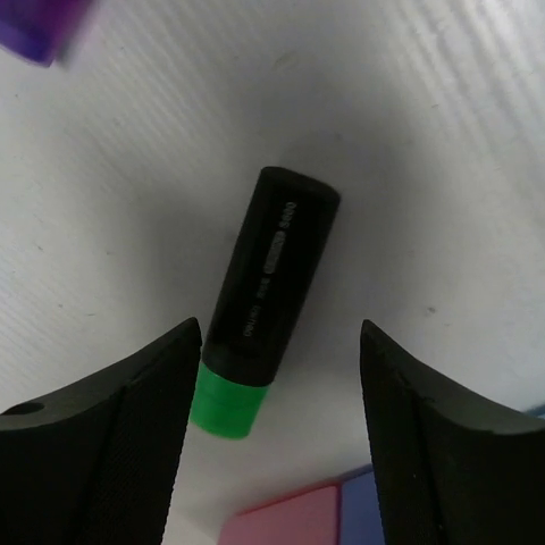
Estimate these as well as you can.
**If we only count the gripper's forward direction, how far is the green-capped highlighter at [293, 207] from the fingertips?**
The remaining forward travel before the fingers are even with the green-capped highlighter is 0.4 inches.

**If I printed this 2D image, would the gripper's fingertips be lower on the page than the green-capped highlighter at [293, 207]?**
Yes.

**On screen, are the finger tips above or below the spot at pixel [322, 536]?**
The finger tips appear above the spot at pixel [322, 536] in the 2D image.

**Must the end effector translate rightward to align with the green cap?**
No

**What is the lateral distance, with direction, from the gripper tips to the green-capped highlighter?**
Measured left/right from the fingertips, the green-capped highlighter sits 0.2 inches right.

